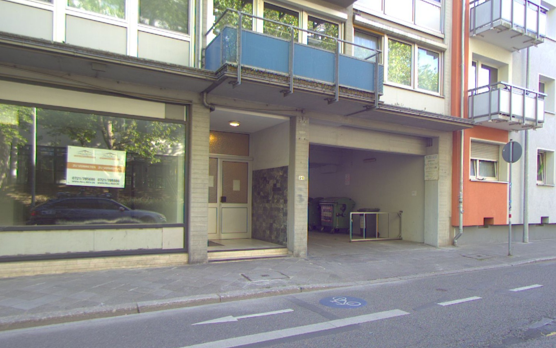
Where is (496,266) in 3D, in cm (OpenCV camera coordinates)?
(522, 212, 884)

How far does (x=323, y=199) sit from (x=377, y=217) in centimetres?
241

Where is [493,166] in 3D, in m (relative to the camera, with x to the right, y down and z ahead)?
(7.89, -0.28, 13.71)

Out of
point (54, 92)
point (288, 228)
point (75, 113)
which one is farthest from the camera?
point (288, 228)

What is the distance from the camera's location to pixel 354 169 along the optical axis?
1573 centimetres

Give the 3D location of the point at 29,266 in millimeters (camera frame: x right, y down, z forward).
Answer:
(-4413, 1588, 6900)

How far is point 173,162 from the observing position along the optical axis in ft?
29.1

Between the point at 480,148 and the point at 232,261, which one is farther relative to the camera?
the point at 480,148

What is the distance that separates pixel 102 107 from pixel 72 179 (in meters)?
1.44

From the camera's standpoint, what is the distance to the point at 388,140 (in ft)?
38.4

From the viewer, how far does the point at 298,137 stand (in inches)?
375

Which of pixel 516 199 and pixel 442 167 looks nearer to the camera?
pixel 442 167

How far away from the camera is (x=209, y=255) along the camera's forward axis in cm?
872

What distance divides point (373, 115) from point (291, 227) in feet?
12.2

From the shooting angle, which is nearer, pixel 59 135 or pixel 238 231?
pixel 238 231

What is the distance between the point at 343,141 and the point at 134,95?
5644 millimetres

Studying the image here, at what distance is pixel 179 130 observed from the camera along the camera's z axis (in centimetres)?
886

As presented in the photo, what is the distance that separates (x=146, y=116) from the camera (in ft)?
26.3

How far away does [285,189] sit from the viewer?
31.3 ft

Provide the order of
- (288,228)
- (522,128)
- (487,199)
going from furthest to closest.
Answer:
(522,128) → (487,199) → (288,228)

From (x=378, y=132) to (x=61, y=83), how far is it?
27.0 feet

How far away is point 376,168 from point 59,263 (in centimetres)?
1093

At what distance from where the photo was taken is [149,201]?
11.9 meters
